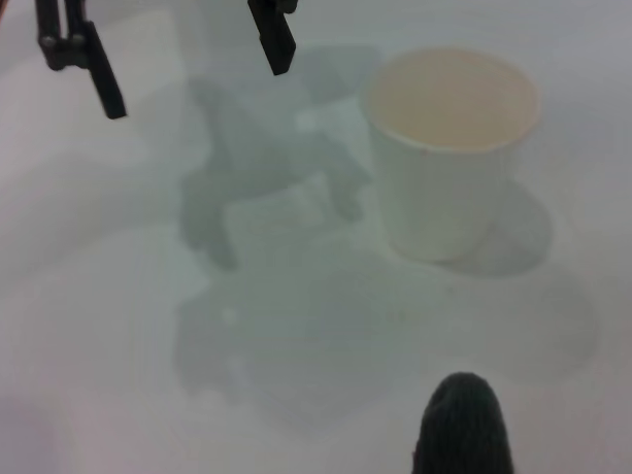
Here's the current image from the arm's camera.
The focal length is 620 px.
Prompt: I wonder if the spot at pixel (388, 70) is further away from the camera than the spot at pixel (377, 229). Return a boolean.
Response: False

Prompt: How far is the spot at pixel (480, 365) from where the picture was taken in millimetres?
Response: Close to 286 mm.

Prompt: what is distance of the spot at pixel (97, 160) to the camera
Use millimetres.
Response: 385 mm.

Prompt: Camera distance of the spot at pixel (544, 331) in millimetres?
Response: 297 mm or so.

Prompt: Guess how far the spot at pixel (620, 414) is from the lens. Use millimetres.
Response: Around 268 mm.

Prompt: Depth of the spot at pixel (89, 365) from the viewer in millimetres?
Response: Depth: 292 mm.

